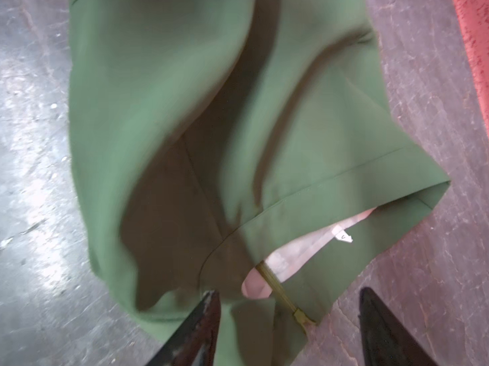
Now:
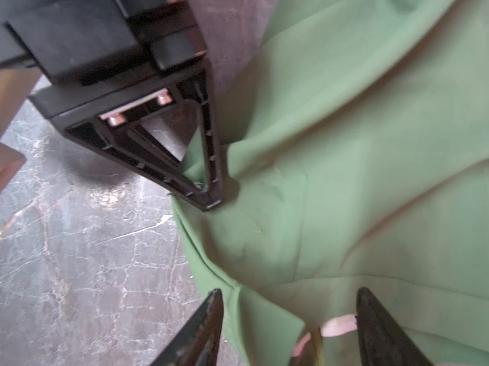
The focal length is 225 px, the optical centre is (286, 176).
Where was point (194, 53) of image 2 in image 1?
moved
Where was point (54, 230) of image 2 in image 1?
out of view
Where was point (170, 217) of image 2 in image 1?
[12, 241]
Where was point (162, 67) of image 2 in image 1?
out of view
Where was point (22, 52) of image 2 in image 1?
moved
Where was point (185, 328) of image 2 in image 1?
on the gripper
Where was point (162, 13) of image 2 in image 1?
moved
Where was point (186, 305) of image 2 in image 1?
[69, 326]
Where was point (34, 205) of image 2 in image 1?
out of view
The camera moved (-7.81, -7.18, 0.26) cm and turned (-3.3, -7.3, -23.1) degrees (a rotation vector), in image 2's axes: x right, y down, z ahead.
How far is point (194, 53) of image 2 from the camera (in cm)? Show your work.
Match in image 1: it moved, so can't triangulate
Depth by eye ≈ 9.0 cm
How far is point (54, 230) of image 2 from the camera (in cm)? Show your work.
Match in image 1: out of view, so can't triangulate
Depth by eye ≈ 16.1 cm
